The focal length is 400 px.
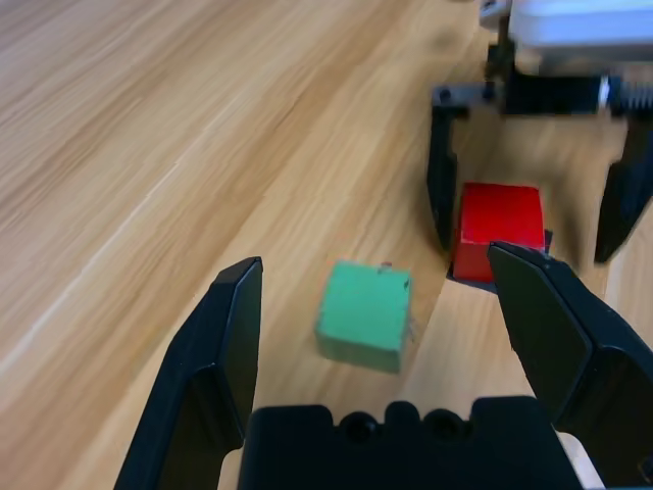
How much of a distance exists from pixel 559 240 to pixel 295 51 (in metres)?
0.286

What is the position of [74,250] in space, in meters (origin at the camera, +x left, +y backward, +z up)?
(0.179, -0.286, -0.002)

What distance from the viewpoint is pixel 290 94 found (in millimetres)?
349

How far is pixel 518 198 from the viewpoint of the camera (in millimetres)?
215

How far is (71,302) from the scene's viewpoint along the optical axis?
262 millimetres

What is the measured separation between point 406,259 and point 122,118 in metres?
0.287

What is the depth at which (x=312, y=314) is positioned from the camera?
0.236 meters

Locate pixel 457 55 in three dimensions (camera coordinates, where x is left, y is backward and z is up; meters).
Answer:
(-0.113, -0.345, 0.165)

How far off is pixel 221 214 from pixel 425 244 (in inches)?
5.59

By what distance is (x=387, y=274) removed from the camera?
0.198 m

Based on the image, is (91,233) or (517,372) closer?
(517,372)

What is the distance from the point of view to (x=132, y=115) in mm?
362

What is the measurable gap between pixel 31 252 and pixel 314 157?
0.714ft

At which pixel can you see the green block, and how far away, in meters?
(364,315), 0.189 meters

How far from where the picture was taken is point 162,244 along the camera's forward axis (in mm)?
279

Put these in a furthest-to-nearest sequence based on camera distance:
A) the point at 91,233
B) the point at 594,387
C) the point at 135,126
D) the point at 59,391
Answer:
1. the point at 135,126
2. the point at 91,233
3. the point at 59,391
4. the point at 594,387

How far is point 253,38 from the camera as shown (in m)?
0.402

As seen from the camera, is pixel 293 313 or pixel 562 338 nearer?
pixel 562 338
